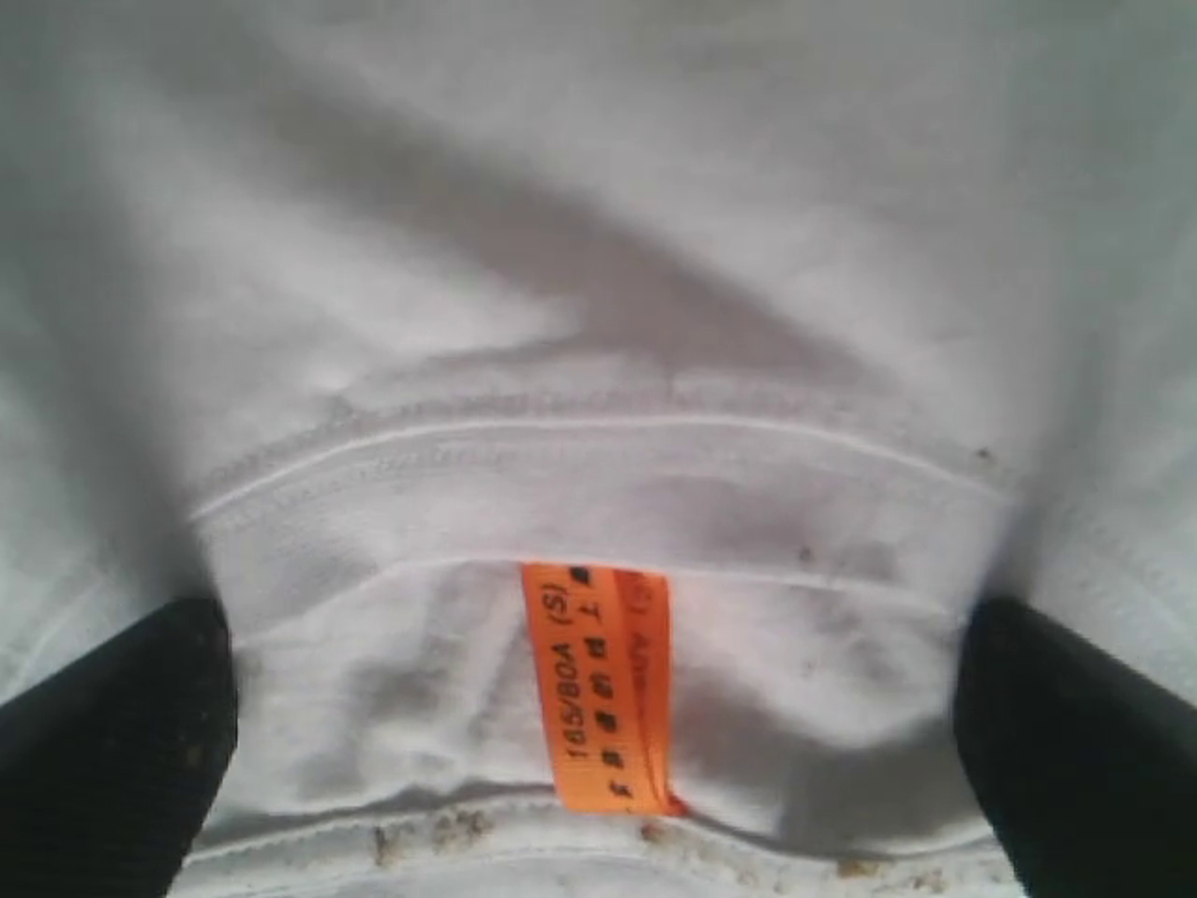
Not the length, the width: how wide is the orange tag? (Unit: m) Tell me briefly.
Width-wise, the orange tag comes in at 0.015m.

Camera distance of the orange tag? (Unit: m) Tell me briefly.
The orange tag sits 0.109m from the camera.

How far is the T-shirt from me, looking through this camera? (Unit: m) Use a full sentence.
The distance between the camera and the T-shirt comes out to 0.098m.

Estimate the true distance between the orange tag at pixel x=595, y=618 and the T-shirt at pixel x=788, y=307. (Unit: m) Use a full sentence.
The orange tag at pixel x=595, y=618 and the T-shirt at pixel x=788, y=307 are 0.042m apart.

